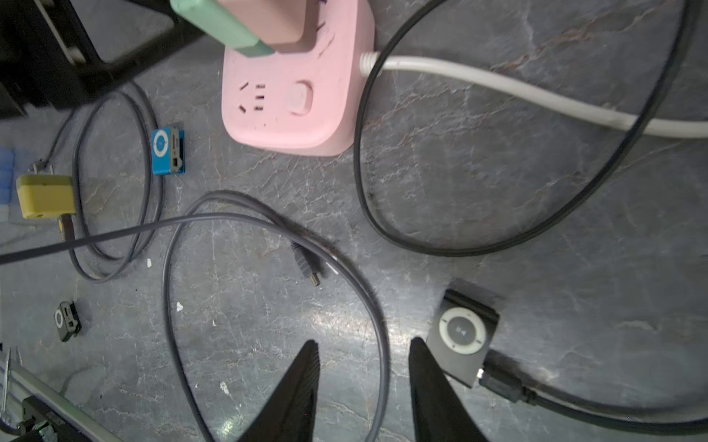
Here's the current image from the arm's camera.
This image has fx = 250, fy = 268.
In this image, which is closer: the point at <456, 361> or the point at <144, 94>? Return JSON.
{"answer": "point at <456, 361>"}
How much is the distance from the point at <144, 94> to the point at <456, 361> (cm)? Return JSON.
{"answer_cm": 35.8}
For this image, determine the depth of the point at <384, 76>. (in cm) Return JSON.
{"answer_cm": 15.4}
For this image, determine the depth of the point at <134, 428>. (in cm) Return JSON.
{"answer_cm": 28.2}
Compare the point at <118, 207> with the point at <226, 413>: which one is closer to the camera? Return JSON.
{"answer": "point at <226, 413>"}
